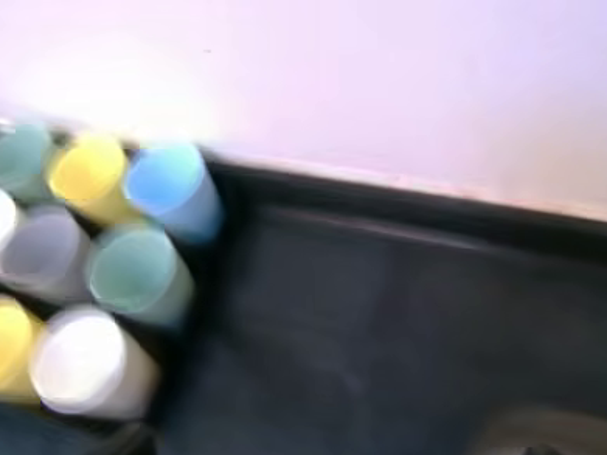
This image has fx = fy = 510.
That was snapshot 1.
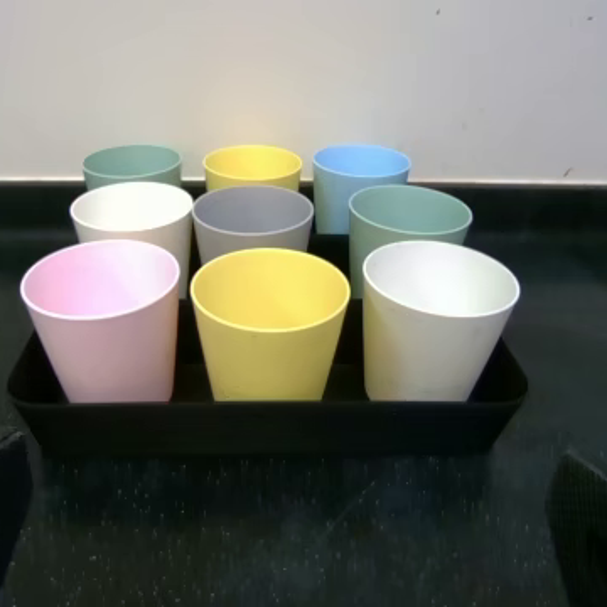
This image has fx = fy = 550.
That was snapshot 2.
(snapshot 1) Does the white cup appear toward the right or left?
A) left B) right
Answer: A
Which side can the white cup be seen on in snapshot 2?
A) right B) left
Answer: A
